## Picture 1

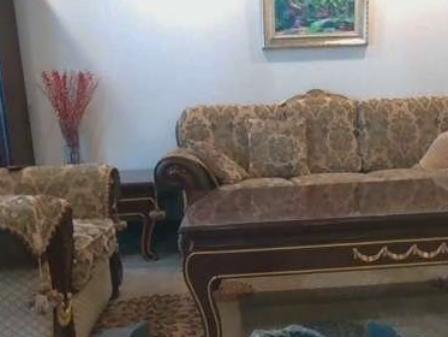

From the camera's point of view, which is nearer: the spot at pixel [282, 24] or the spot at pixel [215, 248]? It looks like the spot at pixel [215, 248] is nearer.
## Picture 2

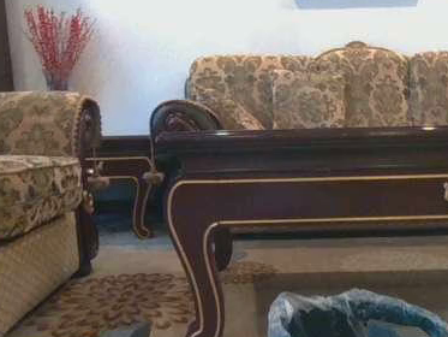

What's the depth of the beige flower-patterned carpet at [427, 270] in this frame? Estimated at 1.68 metres.
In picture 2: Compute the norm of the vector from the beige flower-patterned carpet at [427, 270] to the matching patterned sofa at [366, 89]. 1.37 metres
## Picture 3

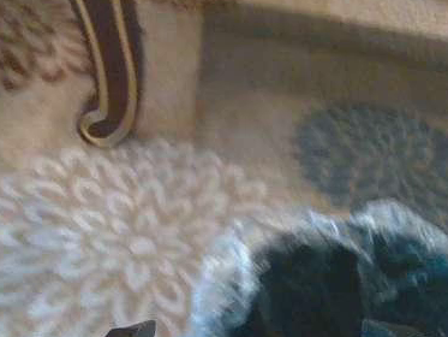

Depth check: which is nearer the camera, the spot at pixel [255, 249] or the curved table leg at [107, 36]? Should be the spot at pixel [255, 249].
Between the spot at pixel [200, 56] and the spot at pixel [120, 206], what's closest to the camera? Should be the spot at pixel [120, 206].
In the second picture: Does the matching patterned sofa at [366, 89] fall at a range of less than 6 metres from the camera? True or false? True.
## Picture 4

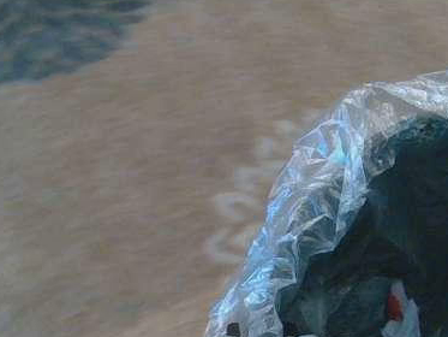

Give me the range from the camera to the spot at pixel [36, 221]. 0.49 metres or so.
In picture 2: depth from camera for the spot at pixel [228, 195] Looks like 1.04 metres.
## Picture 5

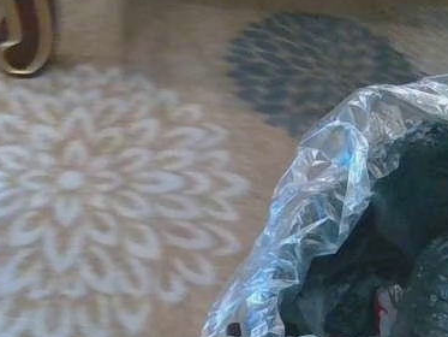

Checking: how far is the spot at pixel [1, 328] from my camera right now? Depth: 0.48 metres.
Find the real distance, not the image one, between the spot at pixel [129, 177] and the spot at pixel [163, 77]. It comes to 0.21 metres.
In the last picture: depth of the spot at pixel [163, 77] Approximately 0.77 metres.
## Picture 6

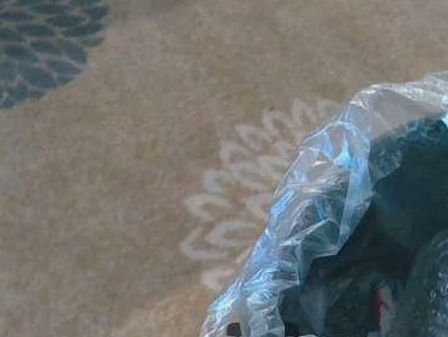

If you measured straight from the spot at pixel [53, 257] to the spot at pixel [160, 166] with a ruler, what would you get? Roughly 0.17 metres.
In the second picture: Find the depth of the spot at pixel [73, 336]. Approximately 1.20 metres.
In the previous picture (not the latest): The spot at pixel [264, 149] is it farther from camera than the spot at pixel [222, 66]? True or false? False.
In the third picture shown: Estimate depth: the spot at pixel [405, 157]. About 0.86 metres.
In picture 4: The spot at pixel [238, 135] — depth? Approximately 0.58 metres.
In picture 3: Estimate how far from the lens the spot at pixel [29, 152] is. I'd say 0.71 metres.
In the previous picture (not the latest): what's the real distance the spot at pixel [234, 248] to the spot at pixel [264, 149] About 0.18 metres.
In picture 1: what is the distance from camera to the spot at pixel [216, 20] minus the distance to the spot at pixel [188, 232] By about 1.99 metres.
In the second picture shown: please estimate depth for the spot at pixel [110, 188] Somewhere near 2.58 metres.
